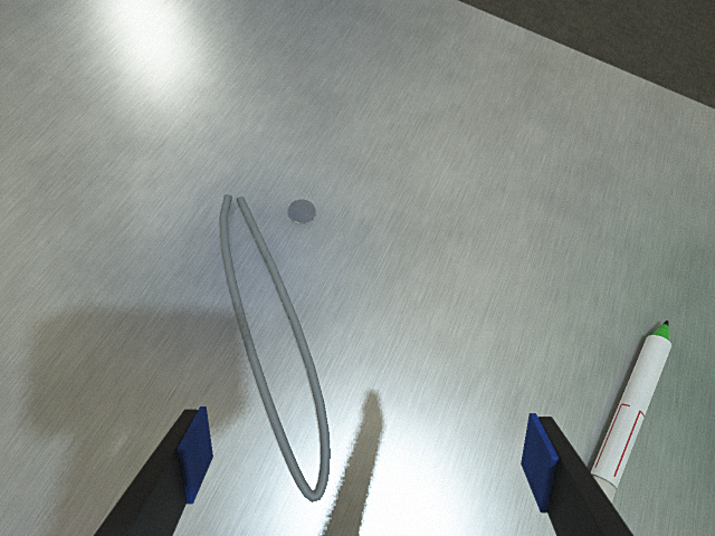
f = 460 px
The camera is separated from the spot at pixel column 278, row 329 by 26.9 centimeters.
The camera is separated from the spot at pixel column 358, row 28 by 37.9 centimeters.
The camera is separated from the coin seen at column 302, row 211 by 30.1 centimeters.
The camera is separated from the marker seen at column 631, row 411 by 26.1 centimeters.
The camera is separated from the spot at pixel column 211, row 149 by 31.4 centimeters.
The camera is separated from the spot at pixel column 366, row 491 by 24.0 centimeters.
